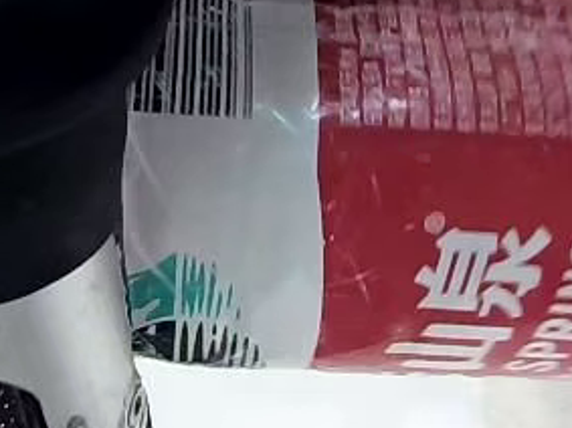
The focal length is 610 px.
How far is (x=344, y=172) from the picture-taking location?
0.081 metres

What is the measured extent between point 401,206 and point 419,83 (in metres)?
0.016

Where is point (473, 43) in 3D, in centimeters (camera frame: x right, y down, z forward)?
(2.5, -2.4, 8.5)

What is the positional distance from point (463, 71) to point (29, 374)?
0.067 meters

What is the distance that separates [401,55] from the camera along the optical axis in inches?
3.26

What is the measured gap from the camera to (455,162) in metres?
0.083

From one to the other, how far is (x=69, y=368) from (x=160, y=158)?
2.8 centimetres

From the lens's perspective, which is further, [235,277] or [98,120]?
[235,277]

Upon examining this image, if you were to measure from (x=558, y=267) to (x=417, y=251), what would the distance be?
18mm

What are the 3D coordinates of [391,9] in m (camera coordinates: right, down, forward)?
(0.015, -0.029, 0.085)

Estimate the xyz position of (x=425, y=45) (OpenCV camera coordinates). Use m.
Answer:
(0.019, -0.023, 0.084)

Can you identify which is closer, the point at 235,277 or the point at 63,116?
the point at 63,116

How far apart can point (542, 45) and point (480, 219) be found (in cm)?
2.5

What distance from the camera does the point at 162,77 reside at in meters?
0.075

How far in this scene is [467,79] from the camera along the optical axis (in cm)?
8.3

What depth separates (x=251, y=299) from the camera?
8.6cm

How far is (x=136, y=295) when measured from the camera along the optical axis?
0.083 metres

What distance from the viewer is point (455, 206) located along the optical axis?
0.084 m

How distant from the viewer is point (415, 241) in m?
0.084
